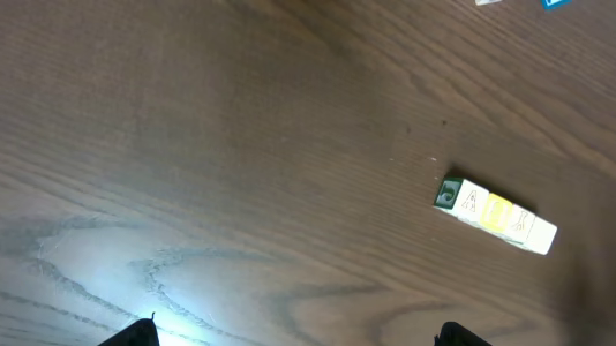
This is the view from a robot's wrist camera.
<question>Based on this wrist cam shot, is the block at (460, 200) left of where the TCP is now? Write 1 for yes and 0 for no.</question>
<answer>0</answer>
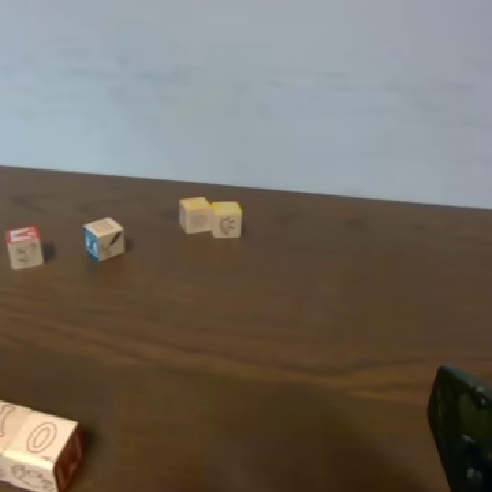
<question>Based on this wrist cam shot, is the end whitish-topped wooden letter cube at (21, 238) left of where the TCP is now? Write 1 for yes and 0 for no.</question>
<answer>1</answer>
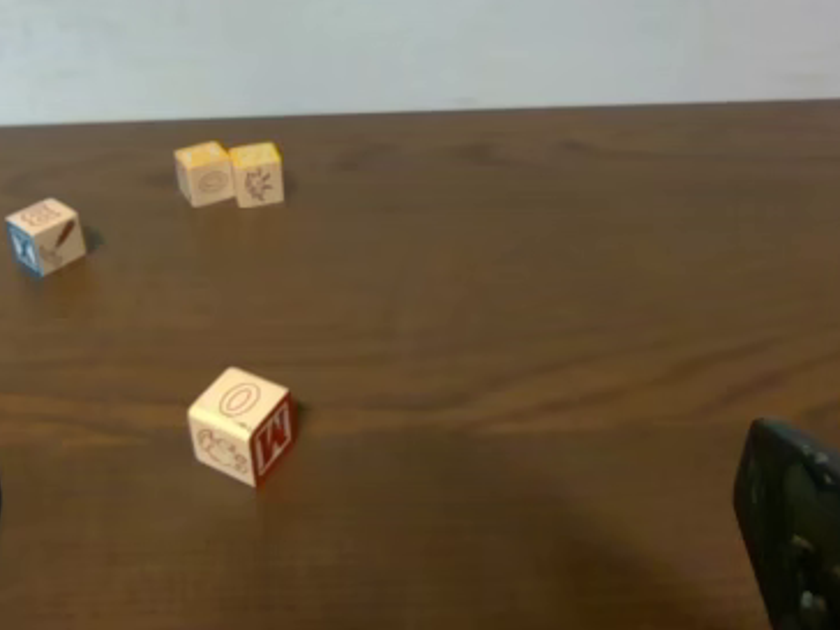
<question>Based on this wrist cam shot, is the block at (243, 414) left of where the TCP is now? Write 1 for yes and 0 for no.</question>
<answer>1</answer>
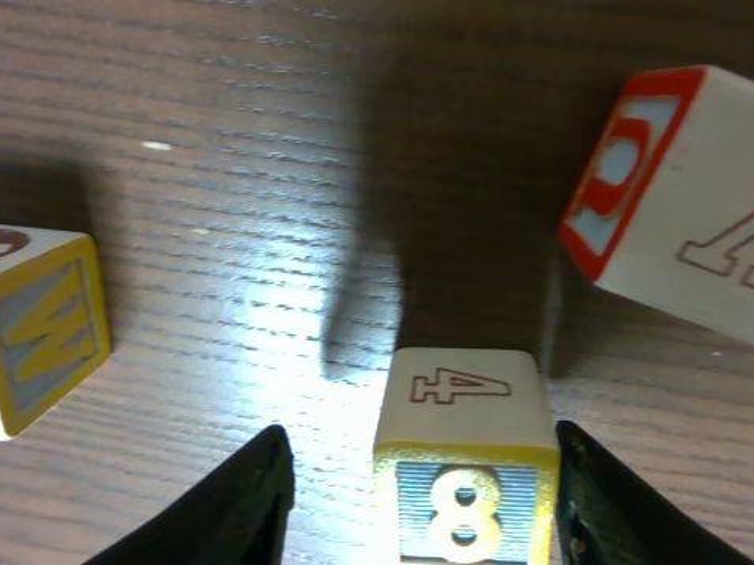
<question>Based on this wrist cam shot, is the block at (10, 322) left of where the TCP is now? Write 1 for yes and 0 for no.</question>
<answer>1</answer>
